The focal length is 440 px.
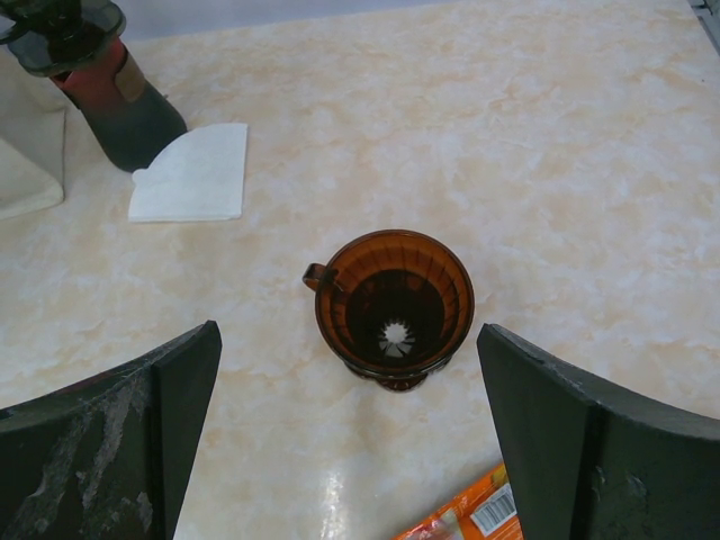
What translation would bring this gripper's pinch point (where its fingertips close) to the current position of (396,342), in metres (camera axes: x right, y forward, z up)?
(0.034, 0.216, -0.037)

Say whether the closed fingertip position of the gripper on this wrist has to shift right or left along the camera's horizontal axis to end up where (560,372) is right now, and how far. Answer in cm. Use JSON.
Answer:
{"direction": "right", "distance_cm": 4.9}

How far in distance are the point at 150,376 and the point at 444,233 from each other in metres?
0.336

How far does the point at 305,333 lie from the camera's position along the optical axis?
377 mm

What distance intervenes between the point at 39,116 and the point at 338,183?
0.349 m

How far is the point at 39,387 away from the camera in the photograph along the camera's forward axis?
1.247 feet

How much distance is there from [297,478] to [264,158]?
31.1cm

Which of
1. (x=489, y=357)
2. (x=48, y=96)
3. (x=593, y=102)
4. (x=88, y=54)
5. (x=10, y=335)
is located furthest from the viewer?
(x=48, y=96)

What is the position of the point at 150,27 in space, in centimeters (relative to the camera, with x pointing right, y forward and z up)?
(-27.4, 57.0, 32.2)

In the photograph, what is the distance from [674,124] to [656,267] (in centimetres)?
16.5

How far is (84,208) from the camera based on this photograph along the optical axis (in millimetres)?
458

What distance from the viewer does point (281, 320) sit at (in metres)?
0.384

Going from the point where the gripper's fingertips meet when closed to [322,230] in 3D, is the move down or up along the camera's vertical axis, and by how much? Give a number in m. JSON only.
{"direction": "up", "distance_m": 0.062}

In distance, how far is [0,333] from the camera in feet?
1.332

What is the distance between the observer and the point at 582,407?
0.273 feet

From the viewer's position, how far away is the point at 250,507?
12.76 inches

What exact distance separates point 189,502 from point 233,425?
0.203 ft

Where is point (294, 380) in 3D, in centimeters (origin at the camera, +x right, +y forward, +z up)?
(-5.4, 36.1, -8.8)

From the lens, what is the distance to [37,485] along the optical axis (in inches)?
2.49

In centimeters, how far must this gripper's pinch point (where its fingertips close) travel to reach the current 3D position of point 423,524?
20.9

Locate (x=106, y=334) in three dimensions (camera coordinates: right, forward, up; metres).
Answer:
(-0.229, 0.395, -0.055)

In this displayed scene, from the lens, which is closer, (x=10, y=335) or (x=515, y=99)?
(x=10, y=335)

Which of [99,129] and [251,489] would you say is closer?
[251,489]

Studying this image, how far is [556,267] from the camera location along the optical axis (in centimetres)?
38.0

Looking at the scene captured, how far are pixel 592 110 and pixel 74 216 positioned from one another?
547 mm

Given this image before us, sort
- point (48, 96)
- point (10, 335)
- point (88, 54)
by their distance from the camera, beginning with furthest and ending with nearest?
1. point (48, 96)
2. point (10, 335)
3. point (88, 54)

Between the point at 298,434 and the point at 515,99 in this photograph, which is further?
the point at 515,99
